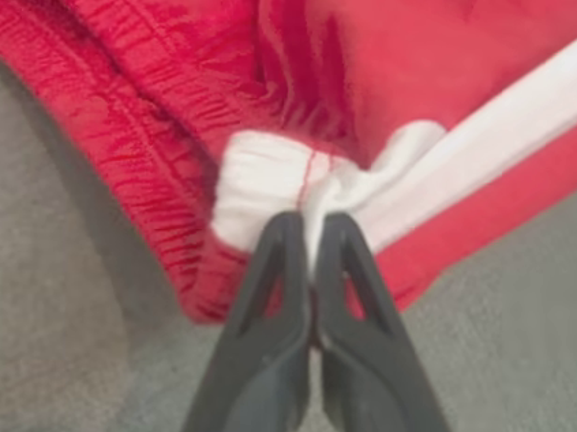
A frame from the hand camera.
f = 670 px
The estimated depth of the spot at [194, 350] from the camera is 7.9 inches.
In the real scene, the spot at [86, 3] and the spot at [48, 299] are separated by 3.2 inches, point to point.
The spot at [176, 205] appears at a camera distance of 7.0 inches.
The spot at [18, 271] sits 7.2 inches from the camera.
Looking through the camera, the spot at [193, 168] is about 7.2 inches away.
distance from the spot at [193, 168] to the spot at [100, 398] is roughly 2.7 inches
